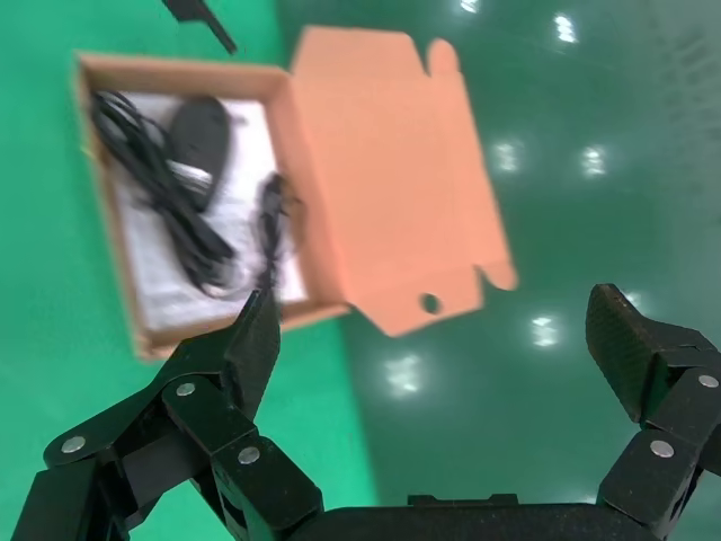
Q1. For this photo, is the surface at (71, 233) or the mouse at (199, 131) closer to the camera?
A1. surface at (71, 233)

Q2. How far is the surface at (90, 41) to the mouse at (199, 131), in centimeters?
A2. 11.3

Q3. The surface at (359, 463): more than 40 centimetres from the lens or not?
A3. yep

Q4. Need depth of the surface at (88, 268) from the camera. (in centimeters)
A4. 41.2

Q5. hey which is further back, the surface at (382, 303) or the box at (107, 168)
A5. surface at (382, 303)

Q6. Camera-to-surface at (90, 41) range, in centimeters?
A6. 45.0

